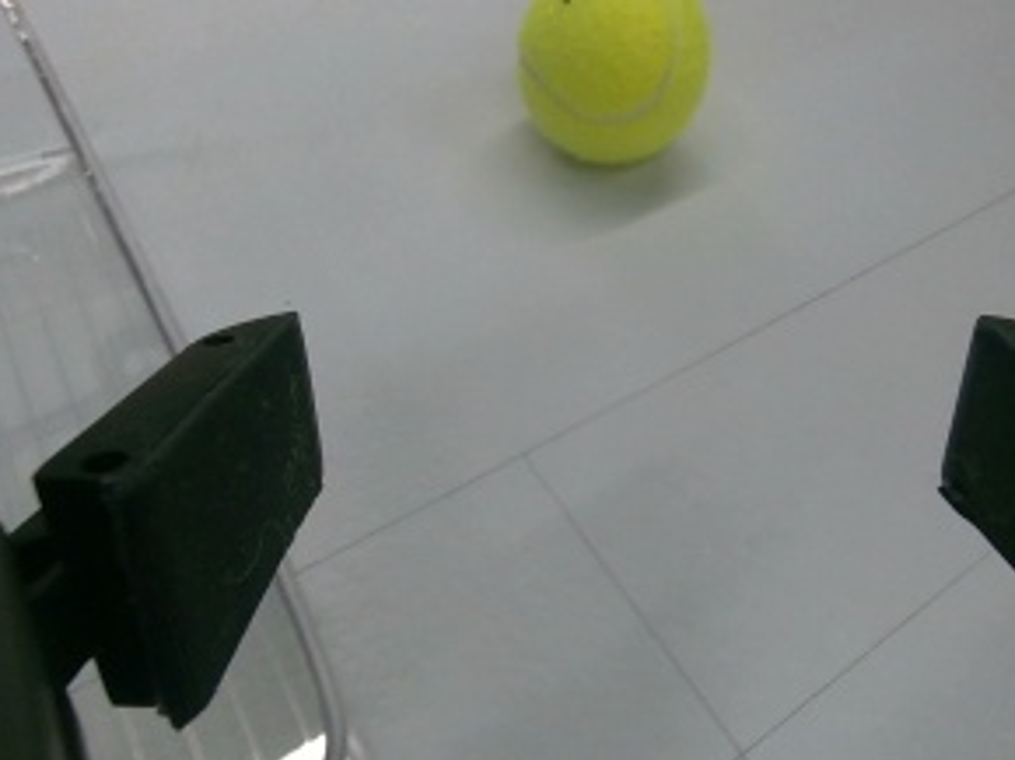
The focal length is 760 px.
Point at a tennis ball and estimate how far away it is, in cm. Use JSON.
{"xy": [614, 54], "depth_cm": 23.2}
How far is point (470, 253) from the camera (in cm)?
24.8
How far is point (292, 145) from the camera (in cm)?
27.1
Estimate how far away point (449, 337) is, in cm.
22.8
